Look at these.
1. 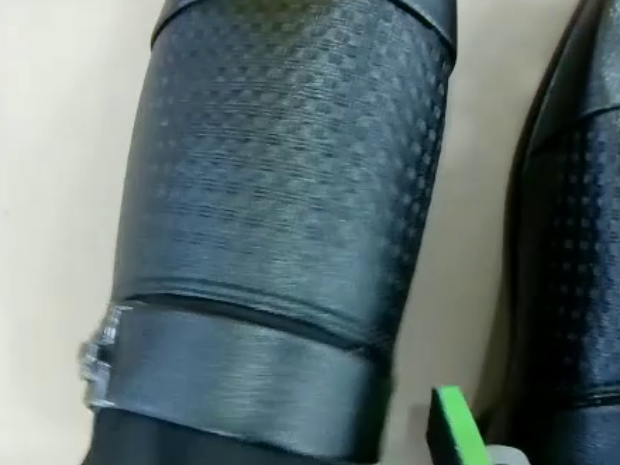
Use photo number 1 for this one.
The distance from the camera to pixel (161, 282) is 10 cm.
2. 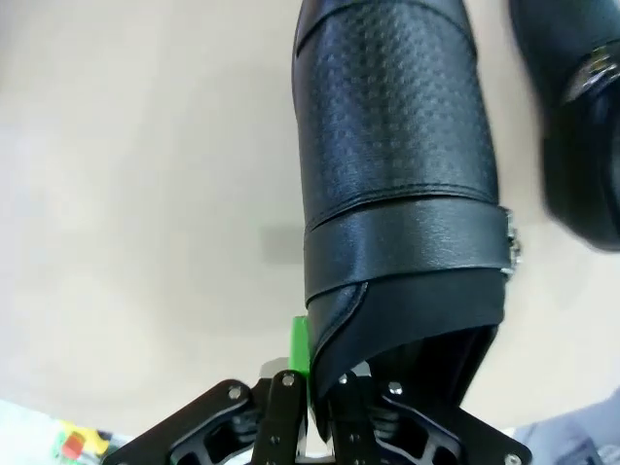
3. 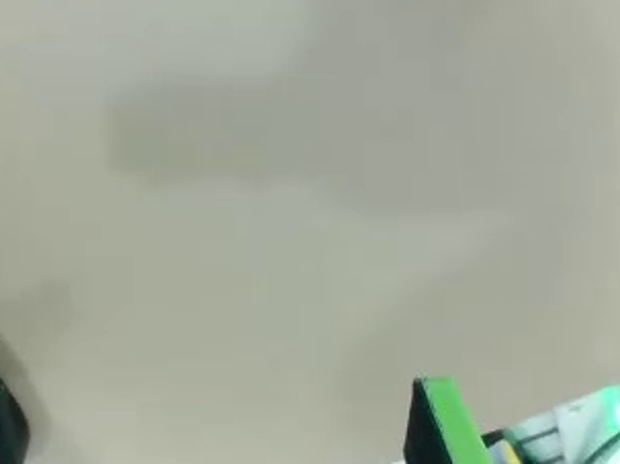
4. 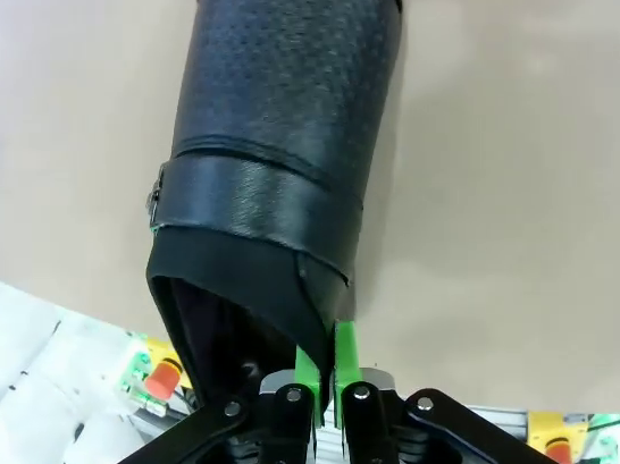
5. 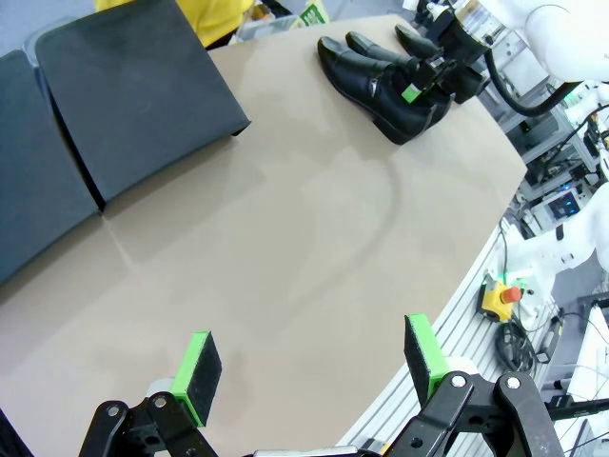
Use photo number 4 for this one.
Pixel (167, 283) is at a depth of 12 cm.
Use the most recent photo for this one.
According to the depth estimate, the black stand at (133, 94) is 36 cm from the camera.
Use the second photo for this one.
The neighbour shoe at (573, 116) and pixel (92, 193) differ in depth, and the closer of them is the neighbour shoe at (573, 116).
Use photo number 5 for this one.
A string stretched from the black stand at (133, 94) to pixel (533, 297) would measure 101 cm.
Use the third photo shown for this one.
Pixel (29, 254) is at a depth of 27 cm.
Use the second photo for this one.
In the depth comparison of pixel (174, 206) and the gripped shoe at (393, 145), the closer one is the gripped shoe at (393, 145).
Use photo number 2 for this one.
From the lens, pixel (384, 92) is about 10 cm away.
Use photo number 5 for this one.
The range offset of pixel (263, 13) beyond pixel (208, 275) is 132 cm.
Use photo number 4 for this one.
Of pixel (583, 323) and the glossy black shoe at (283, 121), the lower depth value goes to the glossy black shoe at (283, 121).
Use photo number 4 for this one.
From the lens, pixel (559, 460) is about 35 cm away.
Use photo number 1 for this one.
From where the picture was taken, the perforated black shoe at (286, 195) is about 10 cm away.
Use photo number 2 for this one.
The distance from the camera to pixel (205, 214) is 24 cm.
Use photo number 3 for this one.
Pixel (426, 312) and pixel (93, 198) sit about 13 cm from each other.
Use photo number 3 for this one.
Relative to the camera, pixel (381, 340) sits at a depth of 29 cm.
